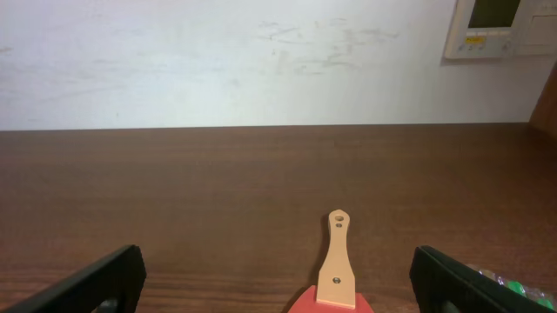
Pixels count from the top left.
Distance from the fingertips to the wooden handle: 19.9 cm.
